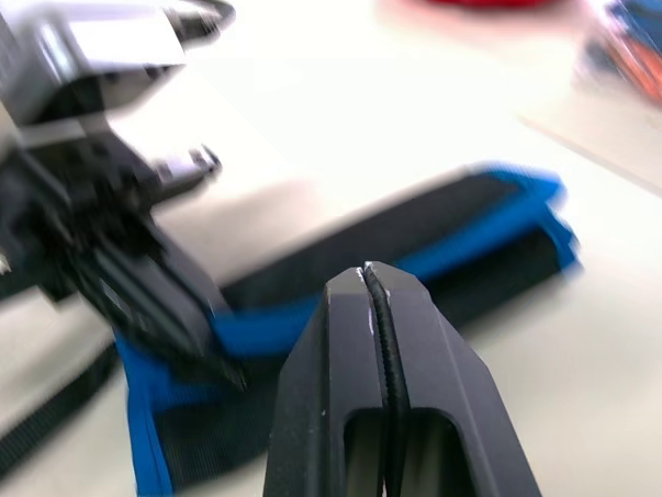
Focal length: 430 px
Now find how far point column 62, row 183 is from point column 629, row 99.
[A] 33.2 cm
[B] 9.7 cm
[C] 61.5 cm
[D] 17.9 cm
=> A
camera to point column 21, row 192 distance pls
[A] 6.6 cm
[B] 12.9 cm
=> B
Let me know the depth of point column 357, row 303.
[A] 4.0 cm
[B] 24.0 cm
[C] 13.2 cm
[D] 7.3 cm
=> D
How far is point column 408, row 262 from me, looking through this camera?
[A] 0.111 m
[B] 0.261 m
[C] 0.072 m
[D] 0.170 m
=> D
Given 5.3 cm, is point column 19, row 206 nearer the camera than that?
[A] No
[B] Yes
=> A
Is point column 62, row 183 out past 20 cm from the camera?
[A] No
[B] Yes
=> A
